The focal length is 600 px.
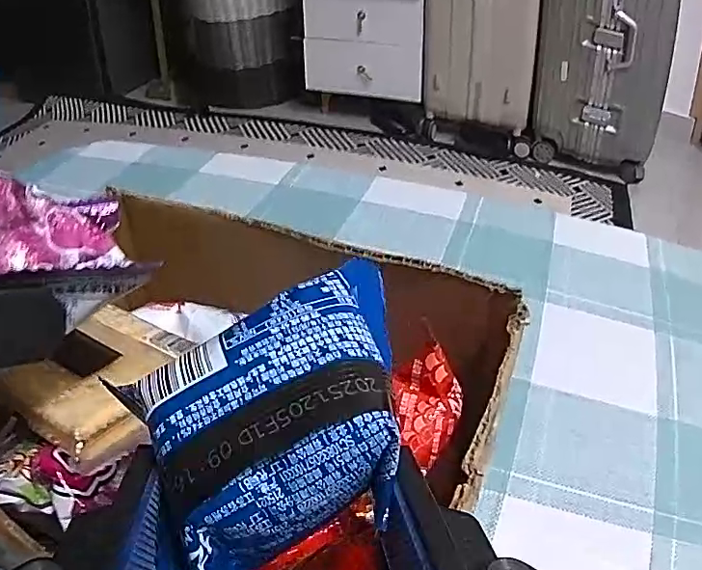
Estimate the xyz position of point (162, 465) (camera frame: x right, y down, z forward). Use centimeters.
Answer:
(-3.8, 3.7, 11.3)

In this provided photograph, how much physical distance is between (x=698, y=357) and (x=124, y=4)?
7.419ft

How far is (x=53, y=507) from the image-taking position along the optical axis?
0.164 m

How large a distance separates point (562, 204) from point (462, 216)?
1215mm

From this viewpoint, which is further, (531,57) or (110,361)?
(531,57)

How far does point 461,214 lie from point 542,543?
0.982 ft

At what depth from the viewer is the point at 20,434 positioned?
0.600ft

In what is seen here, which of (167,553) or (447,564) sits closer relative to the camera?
(447,564)

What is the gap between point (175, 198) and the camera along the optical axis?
0.533 metres

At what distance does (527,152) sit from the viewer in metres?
1.762

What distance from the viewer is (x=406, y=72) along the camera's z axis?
1.804 metres

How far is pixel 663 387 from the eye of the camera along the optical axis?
13.66 inches

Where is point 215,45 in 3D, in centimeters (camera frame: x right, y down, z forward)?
(-45.3, -84.4, 192.3)

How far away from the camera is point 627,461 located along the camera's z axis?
0.993 ft

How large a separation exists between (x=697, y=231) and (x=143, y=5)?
83.41 inches

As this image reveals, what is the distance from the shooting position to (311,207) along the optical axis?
0.509 meters
